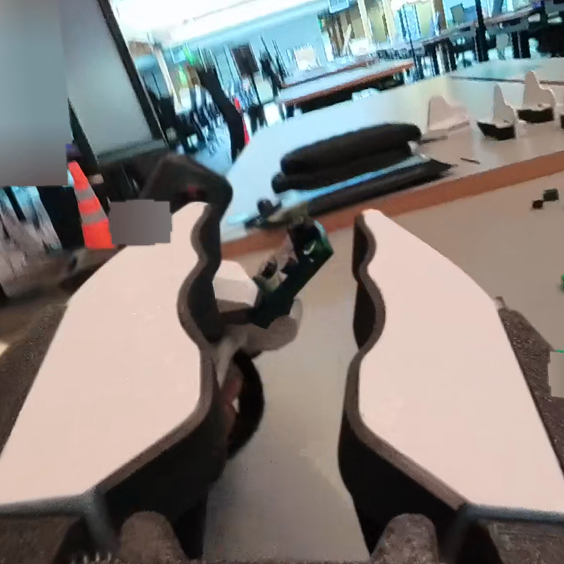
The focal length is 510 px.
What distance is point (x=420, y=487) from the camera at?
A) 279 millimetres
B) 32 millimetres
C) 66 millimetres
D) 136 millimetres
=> C)
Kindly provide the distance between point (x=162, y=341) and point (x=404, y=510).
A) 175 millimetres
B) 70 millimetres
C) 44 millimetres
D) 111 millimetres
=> C)
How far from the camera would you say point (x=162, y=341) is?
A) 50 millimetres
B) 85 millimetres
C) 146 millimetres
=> B)
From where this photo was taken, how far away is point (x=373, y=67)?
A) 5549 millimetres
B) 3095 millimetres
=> B)
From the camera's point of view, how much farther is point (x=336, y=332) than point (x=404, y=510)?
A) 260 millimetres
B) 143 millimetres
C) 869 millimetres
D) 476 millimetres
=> A)
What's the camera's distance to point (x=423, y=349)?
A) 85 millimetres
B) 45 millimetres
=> A)
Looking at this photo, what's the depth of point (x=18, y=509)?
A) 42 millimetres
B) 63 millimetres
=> B)
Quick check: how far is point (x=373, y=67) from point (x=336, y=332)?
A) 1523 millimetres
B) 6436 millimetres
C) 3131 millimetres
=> C)
